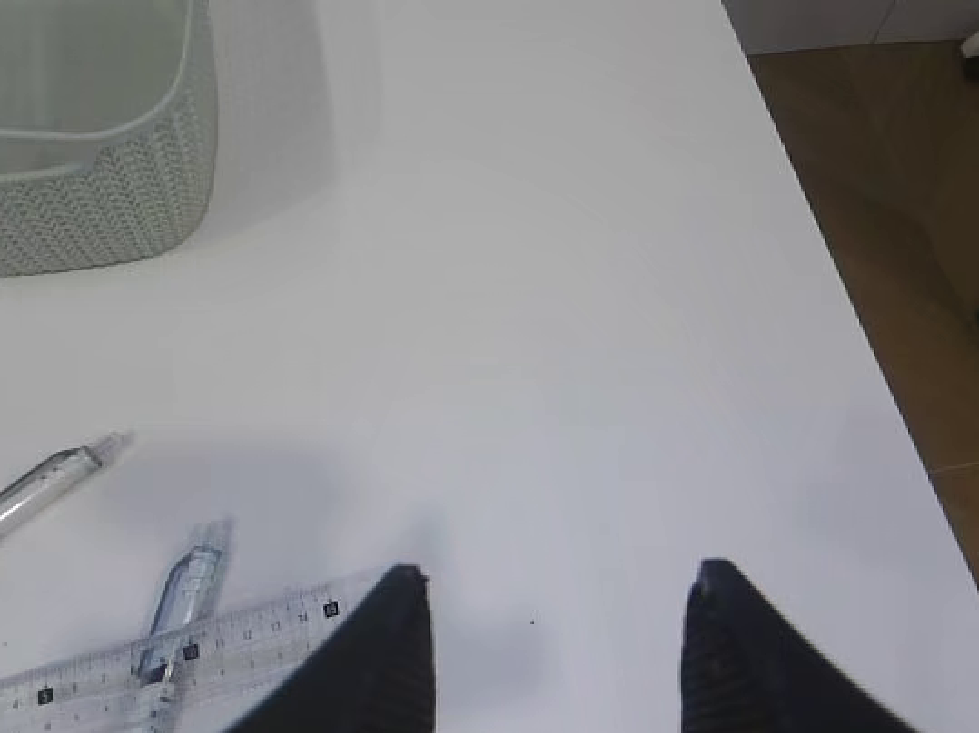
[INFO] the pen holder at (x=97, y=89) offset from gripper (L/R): Left by 216 millimetres
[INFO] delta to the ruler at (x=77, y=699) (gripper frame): Left by 163 millimetres, down by 150 millimetres and forward by 146 millimetres
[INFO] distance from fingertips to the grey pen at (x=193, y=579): 254 millimetres
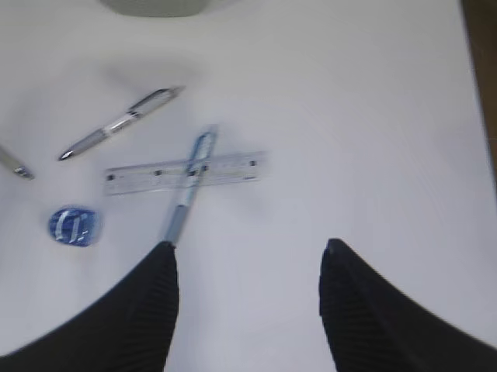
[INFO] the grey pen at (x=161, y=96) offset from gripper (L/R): Left by 86 millimetres
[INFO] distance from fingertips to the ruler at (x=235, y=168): 281 millimetres
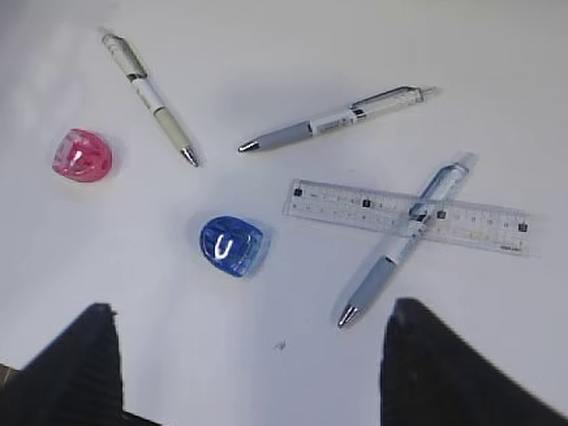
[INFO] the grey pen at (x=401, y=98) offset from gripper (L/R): Right by 118 millimetres
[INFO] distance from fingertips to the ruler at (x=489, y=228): 341 millimetres
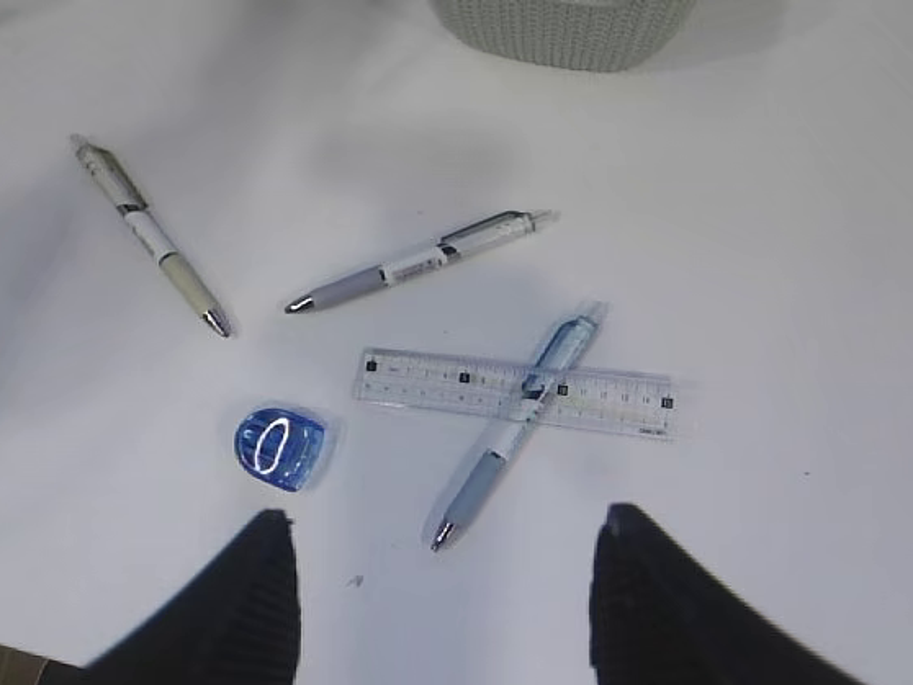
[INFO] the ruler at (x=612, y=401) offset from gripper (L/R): Right by 90 millimetres
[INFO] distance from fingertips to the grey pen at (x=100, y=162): 397 millimetres
